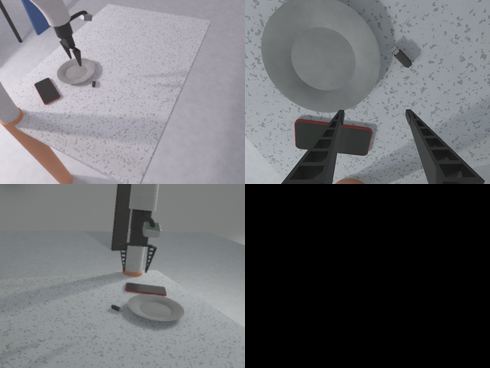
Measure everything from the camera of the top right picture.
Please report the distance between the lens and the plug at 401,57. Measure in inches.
10.2 in
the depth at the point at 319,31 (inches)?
9.8 in
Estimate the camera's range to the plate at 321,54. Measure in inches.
10.4 in
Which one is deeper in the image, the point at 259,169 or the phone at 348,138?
the point at 259,169
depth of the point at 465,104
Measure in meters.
0.311 m
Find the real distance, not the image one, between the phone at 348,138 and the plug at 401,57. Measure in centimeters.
19.6 cm
